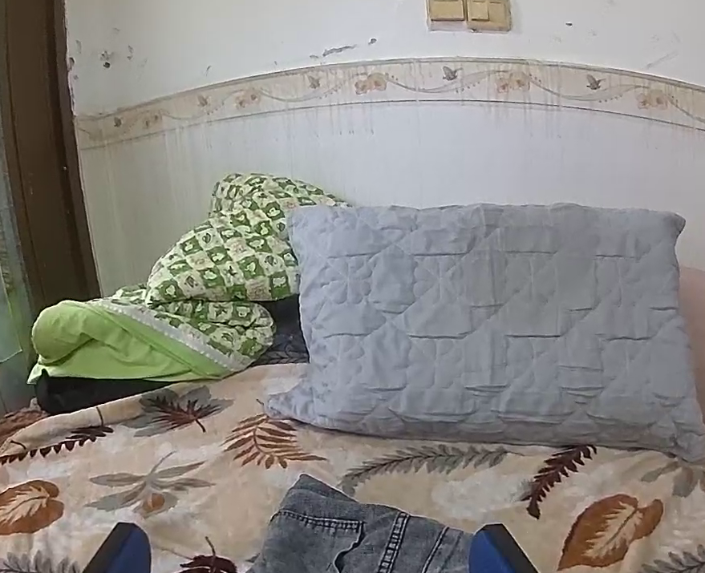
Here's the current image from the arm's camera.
1. Which is nearer in depth, pixel (49,413) or pixel (592,198)? Reply in plain English.
Pixel (49,413) is nearer.
2. Which is nearer in depth, pixel (130,413) or pixel (34,485)? Reply in plain English.
Pixel (34,485) is nearer.
3. Which is nearer in depth, pixel (586,42) or pixel (541,214)? Reply in plain English.
Pixel (541,214) is nearer.
4. What's the depth to pixel (506,163)? Reply in plain English.
Around 0.992 m.
